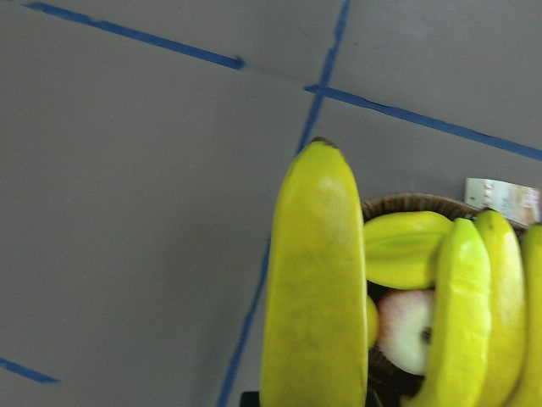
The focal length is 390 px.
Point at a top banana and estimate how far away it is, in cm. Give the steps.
Pixel: (315, 358)
Endpoints: (269, 271), (364, 275)
Span in the image = sqrt((364 - 269)**2 + (275 - 271)**2) = 95 px
Actual span ~ 3.5 cm
Distance = focal length * actual span / span in the image = 390 * 3.5 / 95 = 14.4 cm
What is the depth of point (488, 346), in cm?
30.3
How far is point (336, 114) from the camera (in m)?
0.415
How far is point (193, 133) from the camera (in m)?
0.428
